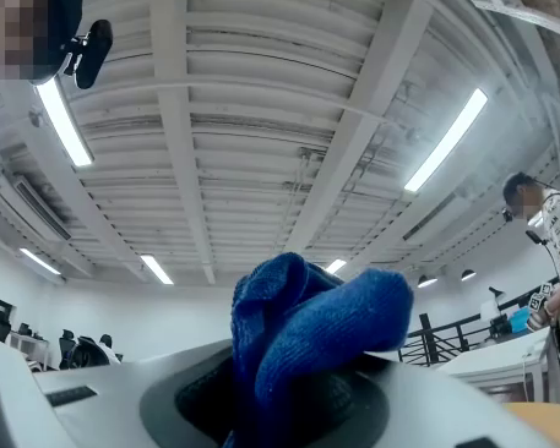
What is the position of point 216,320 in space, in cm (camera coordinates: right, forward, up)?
(-126.2, 324.8, -189.9)

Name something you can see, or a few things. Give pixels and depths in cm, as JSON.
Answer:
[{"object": "blue cloth", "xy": [303, 342], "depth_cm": 6.5}]

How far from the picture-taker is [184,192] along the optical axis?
195.5 centimetres

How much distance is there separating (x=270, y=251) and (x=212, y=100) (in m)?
2.64

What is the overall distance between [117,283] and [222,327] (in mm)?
2637

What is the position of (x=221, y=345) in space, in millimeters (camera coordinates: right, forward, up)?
(-30, 79, -61)

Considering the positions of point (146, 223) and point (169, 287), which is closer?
point (146, 223)

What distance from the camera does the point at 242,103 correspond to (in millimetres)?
1468

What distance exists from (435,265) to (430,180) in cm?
278.4

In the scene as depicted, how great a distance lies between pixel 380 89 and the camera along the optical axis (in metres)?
1.15

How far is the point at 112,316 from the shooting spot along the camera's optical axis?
2.70 metres

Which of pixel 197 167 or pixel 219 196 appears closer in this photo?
pixel 197 167

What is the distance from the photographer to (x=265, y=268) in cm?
8.8

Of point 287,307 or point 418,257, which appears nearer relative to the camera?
point 287,307

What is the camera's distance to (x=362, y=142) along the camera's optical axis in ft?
5.00

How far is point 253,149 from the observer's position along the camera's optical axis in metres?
1.85

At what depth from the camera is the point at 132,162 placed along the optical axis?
67.94 inches

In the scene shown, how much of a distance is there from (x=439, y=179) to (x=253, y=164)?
248.4cm
